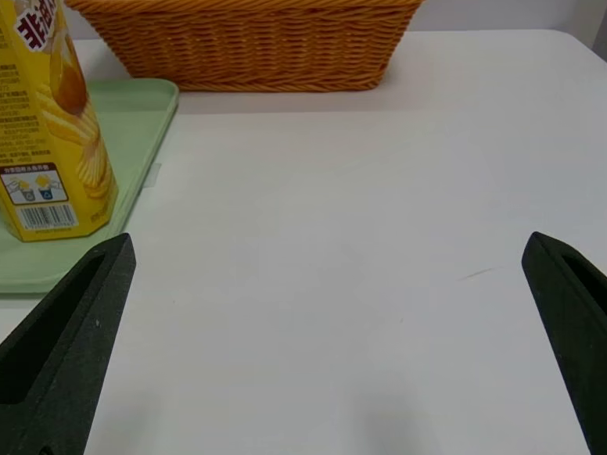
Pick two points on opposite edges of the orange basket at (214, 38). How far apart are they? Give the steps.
Actual size ~ 24.4 cm
Edge pixels: (102, 39), (400, 39)
Apparent size = 400 - 102 = 298 px
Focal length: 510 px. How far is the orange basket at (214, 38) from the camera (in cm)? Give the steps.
Distance = focal length * actual size / apparent size = 510 * 24.4 / 298 = 41.8 cm
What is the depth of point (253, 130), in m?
0.40
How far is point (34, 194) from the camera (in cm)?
27.5
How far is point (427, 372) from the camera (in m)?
0.22
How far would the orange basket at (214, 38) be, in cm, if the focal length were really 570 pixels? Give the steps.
Distance = focal length * actual size / apparent size = 570 * 24.4 / 298 = 46.7 cm
